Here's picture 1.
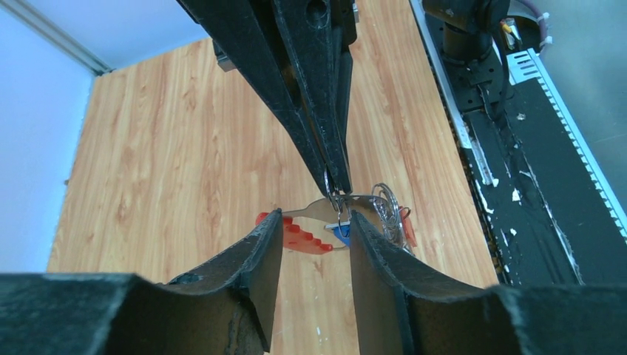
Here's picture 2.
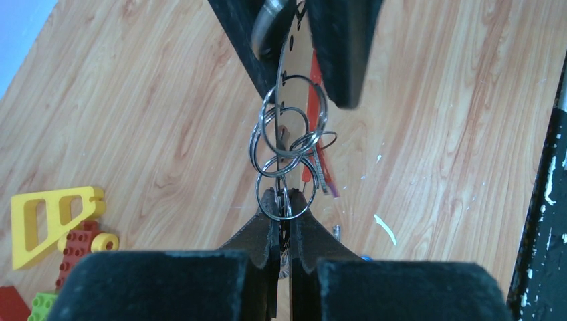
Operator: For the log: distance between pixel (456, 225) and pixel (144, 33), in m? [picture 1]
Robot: 0.77 m
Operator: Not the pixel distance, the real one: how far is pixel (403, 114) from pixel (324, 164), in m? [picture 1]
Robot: 0.35 m
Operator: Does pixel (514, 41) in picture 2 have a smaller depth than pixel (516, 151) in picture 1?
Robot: Yes
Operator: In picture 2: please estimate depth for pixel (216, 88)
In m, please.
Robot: 0.36 m
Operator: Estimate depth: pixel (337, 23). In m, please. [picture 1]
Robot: 0.14 m
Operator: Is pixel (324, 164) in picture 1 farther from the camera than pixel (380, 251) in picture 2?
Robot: No
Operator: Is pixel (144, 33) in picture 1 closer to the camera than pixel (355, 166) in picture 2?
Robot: No
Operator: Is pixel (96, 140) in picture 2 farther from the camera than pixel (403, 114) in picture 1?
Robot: No
